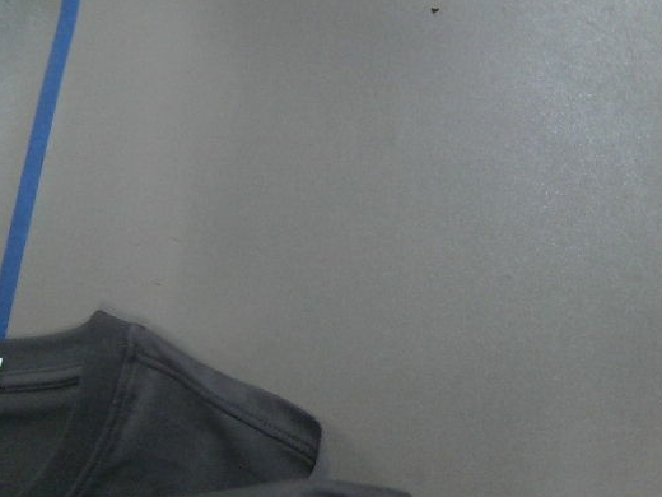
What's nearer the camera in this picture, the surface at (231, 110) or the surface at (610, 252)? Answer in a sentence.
The surface at (610, 252) is nearer the lens.
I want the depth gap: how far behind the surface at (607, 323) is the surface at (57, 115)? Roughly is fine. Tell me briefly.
6 cm, approximately.
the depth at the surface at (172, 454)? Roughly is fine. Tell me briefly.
24 cm from the camera.
